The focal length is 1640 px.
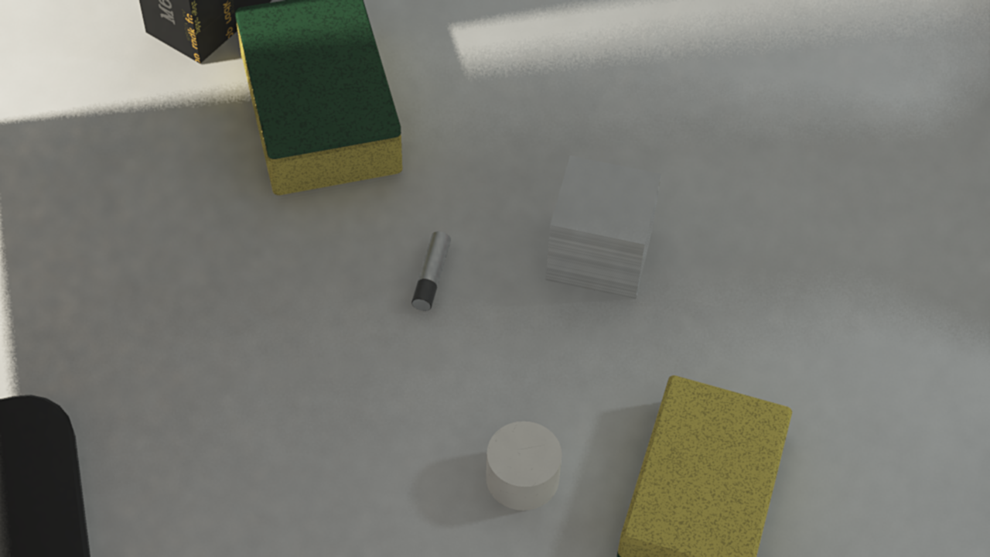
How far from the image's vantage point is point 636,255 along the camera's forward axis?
0.81 m

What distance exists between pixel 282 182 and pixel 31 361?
0.16 m

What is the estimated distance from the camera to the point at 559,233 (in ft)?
2.64

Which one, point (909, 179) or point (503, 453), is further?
point (909, 179)

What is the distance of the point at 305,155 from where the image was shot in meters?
0.85

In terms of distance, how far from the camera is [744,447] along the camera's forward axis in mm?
755

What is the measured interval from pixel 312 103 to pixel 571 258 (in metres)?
0.16

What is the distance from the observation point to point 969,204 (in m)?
0.88

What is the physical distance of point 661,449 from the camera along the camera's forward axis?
0.75m

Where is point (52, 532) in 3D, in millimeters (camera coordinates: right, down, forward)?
(-200, 115, 738)

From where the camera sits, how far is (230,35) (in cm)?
93.3

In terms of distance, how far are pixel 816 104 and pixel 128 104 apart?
38.2 centimetres

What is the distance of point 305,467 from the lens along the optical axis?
2.534ft

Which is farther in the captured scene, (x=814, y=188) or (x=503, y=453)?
(x=814, y=188)

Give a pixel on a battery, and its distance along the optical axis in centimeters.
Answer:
(431, 271), 82.8 centimeters

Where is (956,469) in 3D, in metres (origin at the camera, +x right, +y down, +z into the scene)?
(0.220, 0.091, 0.780)

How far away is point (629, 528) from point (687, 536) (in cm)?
2.6

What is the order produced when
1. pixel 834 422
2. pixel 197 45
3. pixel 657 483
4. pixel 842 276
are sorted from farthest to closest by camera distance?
pixel 197 45
pixel 842 276
pixel 834 422
pixel 657 483
